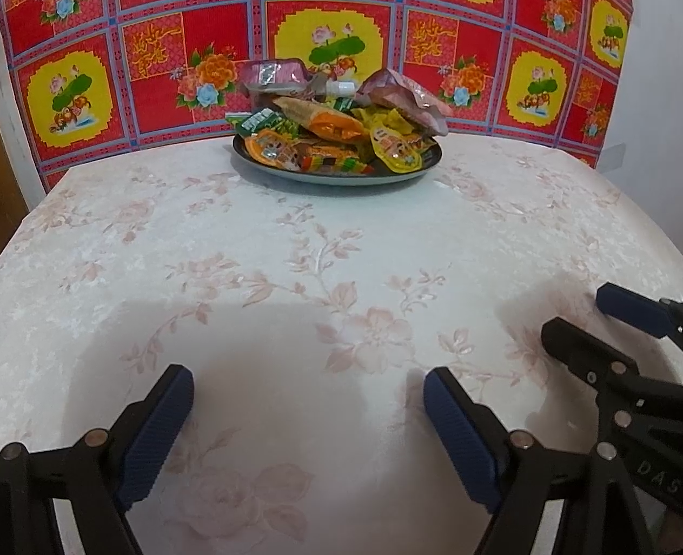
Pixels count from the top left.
Q: which is deeper the point at [106, 427] or the point at [335, 302]
A: the point at [335, 302]
Q: In this image, is the point at [293, 532] over 15 cm away from the camera? Return a boolean.
A: false
Q: Distance, the point at [406, 374] to the point at [106, 427]? Round it.
A: about 12 cm
